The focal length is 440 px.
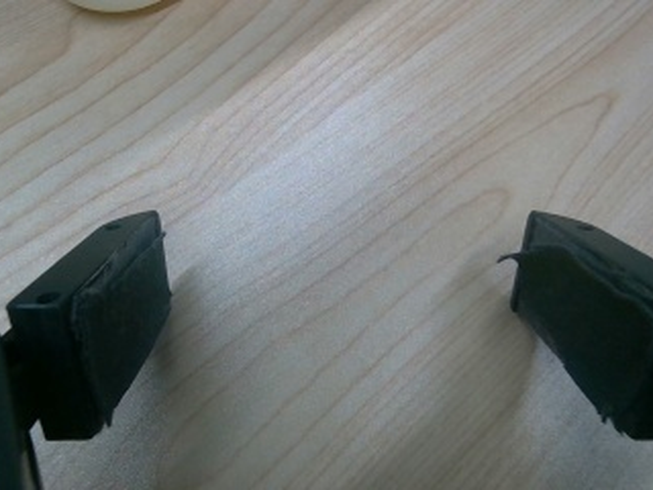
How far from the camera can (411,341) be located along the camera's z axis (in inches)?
3.91

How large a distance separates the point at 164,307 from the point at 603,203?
11.1cm

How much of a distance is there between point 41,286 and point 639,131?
0.148 m

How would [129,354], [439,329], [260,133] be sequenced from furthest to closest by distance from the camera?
[260,133], [439,329], [129,354]

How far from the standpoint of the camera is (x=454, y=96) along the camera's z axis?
0.129 metres

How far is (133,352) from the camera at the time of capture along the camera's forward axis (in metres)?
0.076

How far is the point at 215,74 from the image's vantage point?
0.424 ft

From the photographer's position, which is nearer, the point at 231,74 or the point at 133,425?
the point at 133,425

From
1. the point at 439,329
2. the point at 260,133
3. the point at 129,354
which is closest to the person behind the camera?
the point at 129,354

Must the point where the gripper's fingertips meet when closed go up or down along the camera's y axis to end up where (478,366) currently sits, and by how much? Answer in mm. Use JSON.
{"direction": "down", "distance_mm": 24}

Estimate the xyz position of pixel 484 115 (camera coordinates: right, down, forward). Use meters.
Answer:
(0.044, -0.037, 0.126)

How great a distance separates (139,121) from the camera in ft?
0.398

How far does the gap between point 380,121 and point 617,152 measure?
0.212 ft

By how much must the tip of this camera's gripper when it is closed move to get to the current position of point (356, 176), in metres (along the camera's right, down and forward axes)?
(0.002, -0.020, 0.005)

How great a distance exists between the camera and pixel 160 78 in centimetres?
12.8

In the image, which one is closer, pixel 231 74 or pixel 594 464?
pixel 594 464

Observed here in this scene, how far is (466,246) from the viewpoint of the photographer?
10.9 cm

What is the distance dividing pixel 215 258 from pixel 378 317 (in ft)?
0.134

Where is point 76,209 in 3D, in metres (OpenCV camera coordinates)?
(-0.064, -0.009, 0.109)

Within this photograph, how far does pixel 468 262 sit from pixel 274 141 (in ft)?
0.194

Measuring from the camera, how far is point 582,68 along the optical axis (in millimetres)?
135

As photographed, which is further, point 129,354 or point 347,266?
point 347,266

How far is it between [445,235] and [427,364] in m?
0.032

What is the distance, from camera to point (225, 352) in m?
0.097

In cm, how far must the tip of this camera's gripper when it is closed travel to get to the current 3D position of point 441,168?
3.4

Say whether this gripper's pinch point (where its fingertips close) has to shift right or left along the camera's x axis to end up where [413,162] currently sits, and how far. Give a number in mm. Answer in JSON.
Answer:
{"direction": "right", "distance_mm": 18}

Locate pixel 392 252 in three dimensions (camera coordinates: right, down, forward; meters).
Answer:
(0.016, 0.002, 0.108)
